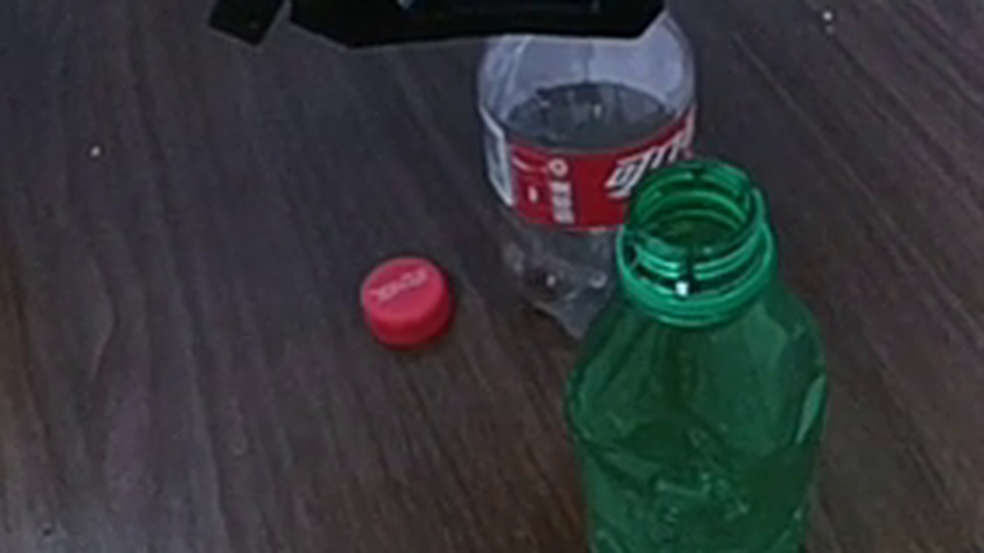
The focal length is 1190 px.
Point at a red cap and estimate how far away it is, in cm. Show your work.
Position in the image: (400, 299)
Edge pixels: (394, 259), (422, 345)
Span in pixels = √((422 - 394)² + (345 - 259)²) = 90 px
Real span ≈ 3.2 cm
Depth = focal length · real span / span in pixels = 1190 · 3.2 / 90 = 42.3 cm
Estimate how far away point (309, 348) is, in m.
0.40
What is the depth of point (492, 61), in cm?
32.6
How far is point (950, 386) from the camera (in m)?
0.38
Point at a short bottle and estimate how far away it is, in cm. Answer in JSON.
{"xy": [583, 110], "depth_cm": 31.8}
